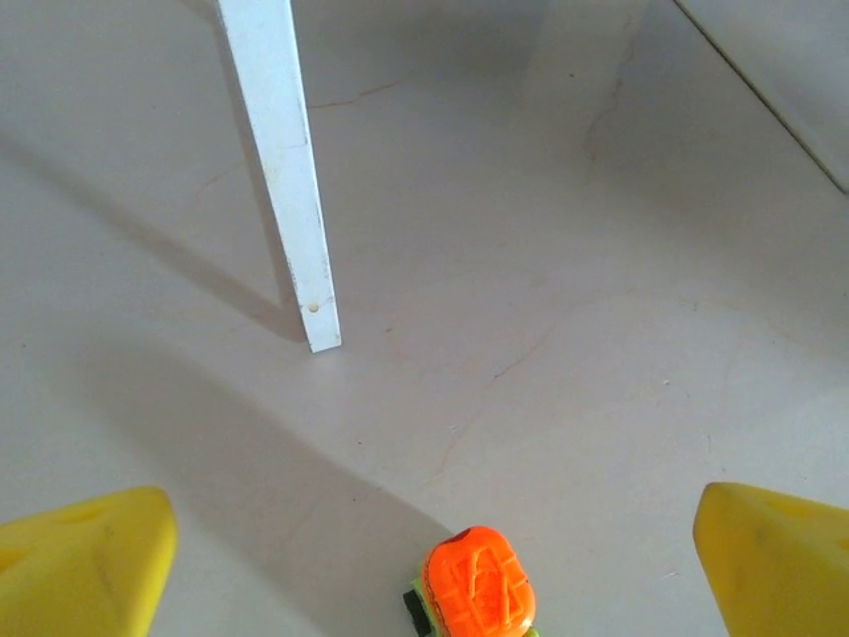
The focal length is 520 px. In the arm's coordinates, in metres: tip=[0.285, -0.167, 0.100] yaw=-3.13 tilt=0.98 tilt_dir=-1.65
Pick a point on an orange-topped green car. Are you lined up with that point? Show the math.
Orange-topped green car: pixel (480, 601)
Where the gripper would land, going straight down: (401, 560)
Gap right in the picture ≈ 0.019 m
Gap up in the picture ≈ -0.013 m
Picture right, in the arm's axes = (cos(yaw), sin(yaw)) = (cos(-3.13), sin(-3.13)) = (-1.000, -0.012)
Picture up, in the arm's axes = (-sin(yaw), cos(yaw)) = (0.012, -1.000)
Move = gap right × picture right + gap up × picture up = 0.019 × (-1.000, -0.012) + (-0.013) × (0.012, -1.000) = (-0.019, 0.013) m
New position = tip + move = (0.285, -0.167) + (-0.019, 0.013) = (0.266, -0.154) m
Length of the move = √((-0.019)² + 0.013²) = 0.023 m
Lined up (within 0.02 m)? 0.023 ≥ 0.02, so no
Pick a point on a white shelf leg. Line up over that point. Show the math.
White shelf leg: pixel (295, 186)
Where the gripper would land, going straight down: (401, 560)
Gap right in the picture ≈ -0.031 m
Gap up in the picture ≈ 0.071 m
Picture right, in the arm's axes = (cos(yaw), sin(yaw)) = (cos(-3.13), sin(-3.13)) = (-1.000, -0.012)
Picture up, in the arm's axes = (-sin(yaw), cos(yaw)) = (0.012, -1.000)
Move = gap right × picture right + gap up × picture up = -0.031 × (-1.000, -0.012) + 0.071 × (0.012, -1.000) = (0.032, -0.071) m
New position = tip + move = (0.285, -0.167) + (0.032, -0.071) = (0.317, -0.238) m
Length of the move = √(0.032² + (-0.071)²) = 0.078 m
Lined up before moving (within 0.02 m)? 0.078 ≥ 0.02, so no
